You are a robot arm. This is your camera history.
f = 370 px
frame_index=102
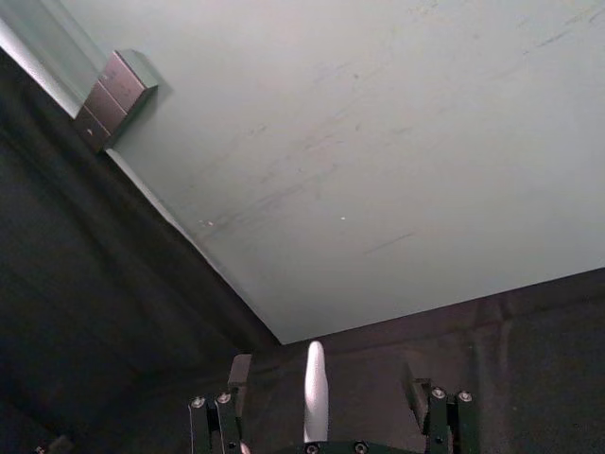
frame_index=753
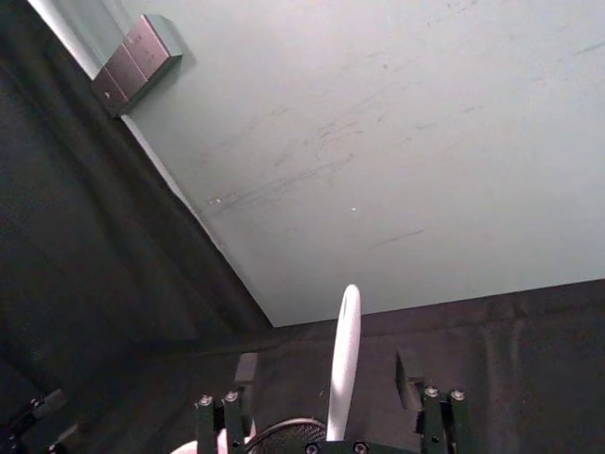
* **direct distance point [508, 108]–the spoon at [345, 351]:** 54.7 centimeters
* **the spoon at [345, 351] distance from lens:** 17.2 centimeters
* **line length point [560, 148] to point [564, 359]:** 40.1 centimeters
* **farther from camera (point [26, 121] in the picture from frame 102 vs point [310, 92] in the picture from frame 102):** Point [26, 121] in the picture from frame 102
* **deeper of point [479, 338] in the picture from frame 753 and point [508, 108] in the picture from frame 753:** Point [508, 108] in the picture from frame 753
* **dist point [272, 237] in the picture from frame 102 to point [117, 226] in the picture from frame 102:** 39.4 centimeters
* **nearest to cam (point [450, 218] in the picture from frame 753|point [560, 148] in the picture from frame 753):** Point [560, 148] in the picture from frame 753
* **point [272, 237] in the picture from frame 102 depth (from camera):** 88.1 centimeters
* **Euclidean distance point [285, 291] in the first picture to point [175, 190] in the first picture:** 37.7 centimeters
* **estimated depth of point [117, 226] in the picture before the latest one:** 92.4 centimeters
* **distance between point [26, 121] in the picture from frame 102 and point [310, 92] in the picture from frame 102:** 68.5 centimeters
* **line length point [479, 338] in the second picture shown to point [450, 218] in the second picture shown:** 38.5 centimeters
